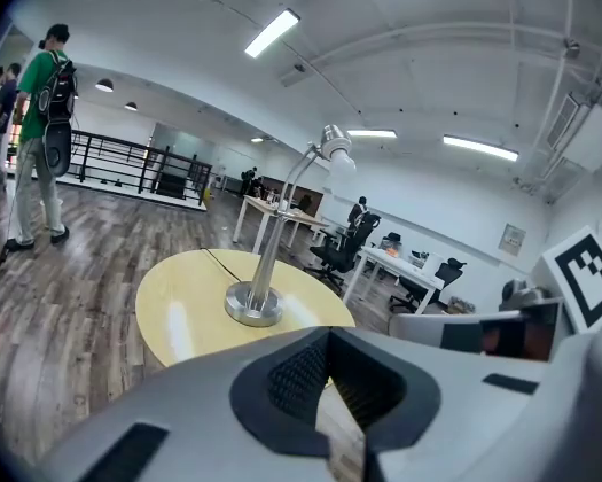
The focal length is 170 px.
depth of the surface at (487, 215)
2.37 metres.
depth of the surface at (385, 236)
3.98 metres.
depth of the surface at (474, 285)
2.49 metres.
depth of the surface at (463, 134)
2.05 metres.
